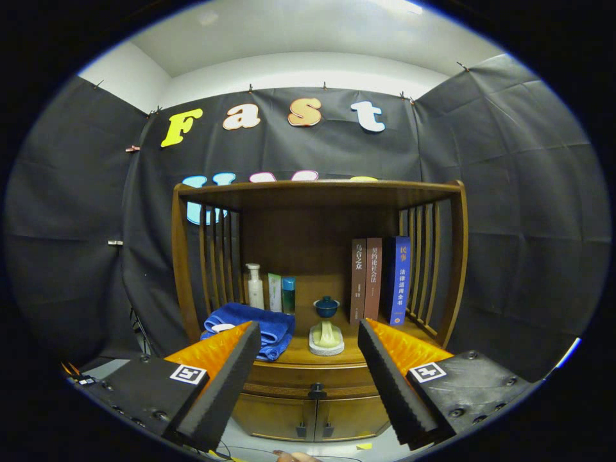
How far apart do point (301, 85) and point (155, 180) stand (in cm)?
118.7

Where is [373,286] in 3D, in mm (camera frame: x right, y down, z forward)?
(170, 163, 506)

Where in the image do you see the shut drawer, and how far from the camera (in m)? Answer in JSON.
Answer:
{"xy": [315, 378], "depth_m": 0.310}

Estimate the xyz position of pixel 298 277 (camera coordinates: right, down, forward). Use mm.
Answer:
(-34, 180, 693)

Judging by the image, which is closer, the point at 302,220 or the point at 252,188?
the point at 252,188

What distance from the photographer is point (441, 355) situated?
7.0 cm

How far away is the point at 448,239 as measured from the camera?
0.860 meters

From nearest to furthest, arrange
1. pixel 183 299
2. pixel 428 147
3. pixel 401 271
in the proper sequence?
pixel 183 299
pixel 401 271
pixel 428 147

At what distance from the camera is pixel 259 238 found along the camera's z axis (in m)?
0.711

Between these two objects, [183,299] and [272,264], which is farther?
[272,264]

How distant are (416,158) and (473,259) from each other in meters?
0.726

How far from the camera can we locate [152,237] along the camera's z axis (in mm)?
1022

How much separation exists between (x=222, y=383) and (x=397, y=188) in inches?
15.36

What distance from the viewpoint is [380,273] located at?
1.663 ft

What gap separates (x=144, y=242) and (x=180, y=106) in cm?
114.1

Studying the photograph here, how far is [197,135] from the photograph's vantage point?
41.51 inches

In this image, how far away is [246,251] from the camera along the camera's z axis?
0.711 meters

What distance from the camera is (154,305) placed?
1.006 metres
